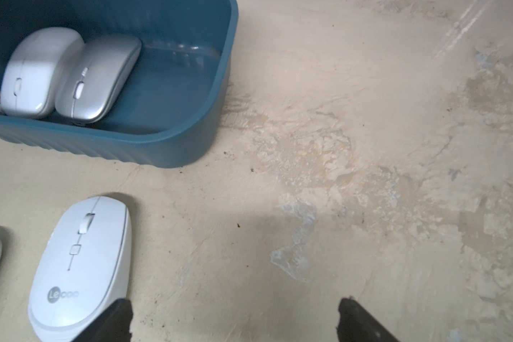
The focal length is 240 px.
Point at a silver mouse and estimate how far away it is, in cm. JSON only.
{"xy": [96, 78], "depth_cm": 23.4}
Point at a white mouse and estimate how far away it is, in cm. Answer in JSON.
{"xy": [81, 274], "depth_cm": 16.2}
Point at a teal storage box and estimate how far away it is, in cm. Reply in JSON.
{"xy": [179, 11], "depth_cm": 23.2}
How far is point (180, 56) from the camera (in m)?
0.266
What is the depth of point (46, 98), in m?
0.235
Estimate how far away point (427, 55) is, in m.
0.257
